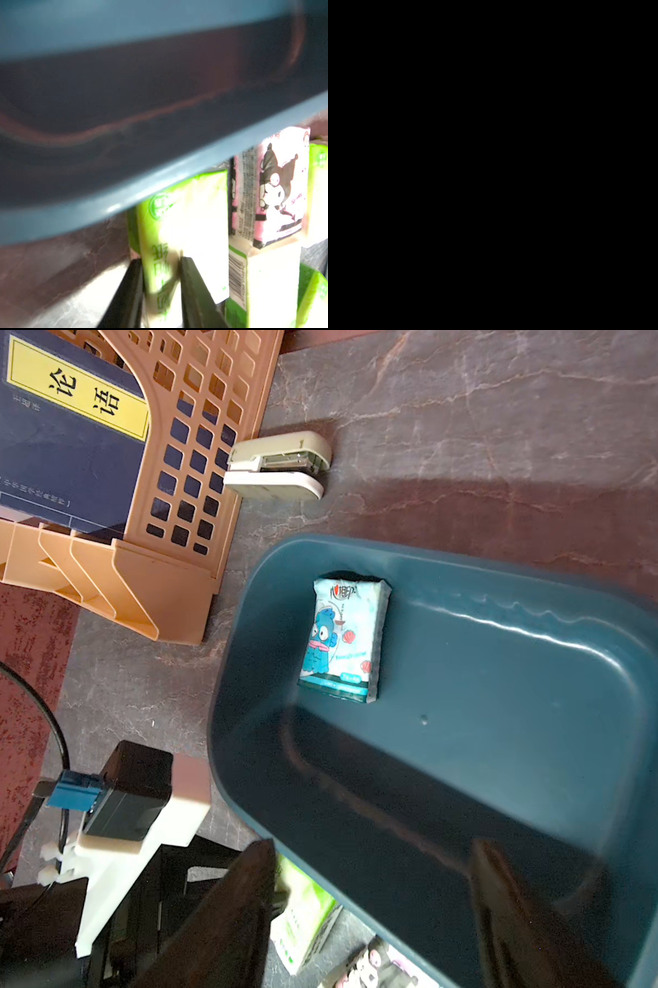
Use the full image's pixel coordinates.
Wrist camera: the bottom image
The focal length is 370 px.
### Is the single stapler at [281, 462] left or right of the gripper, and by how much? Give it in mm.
Left 73mm

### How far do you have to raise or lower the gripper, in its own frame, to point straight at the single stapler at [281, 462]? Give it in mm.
Up 82mm

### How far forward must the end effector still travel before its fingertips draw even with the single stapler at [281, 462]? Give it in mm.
About 275mm

